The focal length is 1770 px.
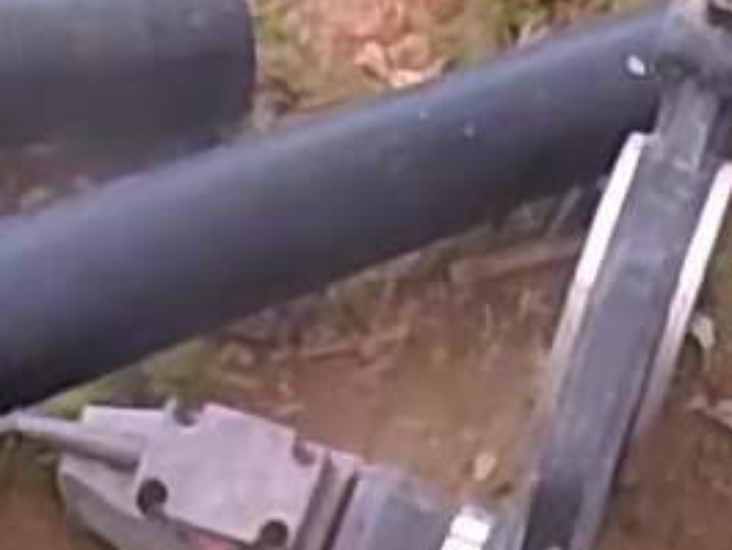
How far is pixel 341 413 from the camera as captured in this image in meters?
0.945

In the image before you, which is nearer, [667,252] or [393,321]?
[667,252]

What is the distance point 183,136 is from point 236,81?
0.149 feet

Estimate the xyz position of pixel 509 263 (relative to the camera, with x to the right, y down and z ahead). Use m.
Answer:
(0.084, -0.006, 1.026)

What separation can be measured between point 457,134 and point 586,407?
248 millimetres

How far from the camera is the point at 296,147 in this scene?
0.911m

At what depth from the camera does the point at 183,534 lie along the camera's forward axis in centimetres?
75.0

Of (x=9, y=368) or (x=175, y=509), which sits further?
(x=9, y=368)

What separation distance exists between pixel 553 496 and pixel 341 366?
238mm

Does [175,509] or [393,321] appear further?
[393,321]

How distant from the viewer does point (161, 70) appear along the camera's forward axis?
1.031 m

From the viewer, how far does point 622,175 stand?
84.3cm

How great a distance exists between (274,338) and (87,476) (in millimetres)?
212

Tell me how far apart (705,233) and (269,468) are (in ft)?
0.782

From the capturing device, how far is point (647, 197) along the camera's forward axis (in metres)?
0.825

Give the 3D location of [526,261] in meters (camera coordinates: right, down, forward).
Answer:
(0.093, -0.008, 1.027)

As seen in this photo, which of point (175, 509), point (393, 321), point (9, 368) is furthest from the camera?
point (393, 321)

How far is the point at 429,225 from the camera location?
3.260 ft

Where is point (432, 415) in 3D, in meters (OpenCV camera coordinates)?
(0.036, 0.075, 0.945)

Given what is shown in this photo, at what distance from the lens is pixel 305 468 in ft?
2.452

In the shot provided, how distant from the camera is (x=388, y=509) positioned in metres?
0.776

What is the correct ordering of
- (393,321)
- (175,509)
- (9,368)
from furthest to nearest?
(393,321) > (9,368) > (175,509)

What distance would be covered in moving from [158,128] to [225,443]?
1.106 feet
